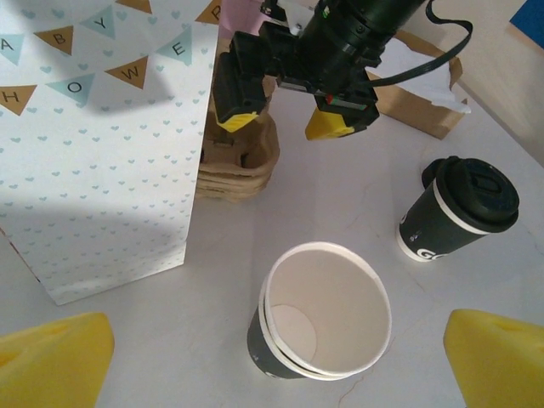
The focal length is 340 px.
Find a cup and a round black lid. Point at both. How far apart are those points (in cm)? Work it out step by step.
Cup: pixel (469, 201), depth ≈ 32.2 cm
Round black lid: pixel (478, 187), depth ≈ 33.0 cm
Difference in the image plane ≈ 2.0 cm
Depth difference = 33.0 - 32.2 = 0.8 cm
Straight-line distance = √(difference in the image plane² + depth difference²) = √(2.0² + 0.8²) = 2.2 cm
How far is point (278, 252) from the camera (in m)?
0.369
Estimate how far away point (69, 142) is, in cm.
15.5
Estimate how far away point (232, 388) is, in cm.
28.3
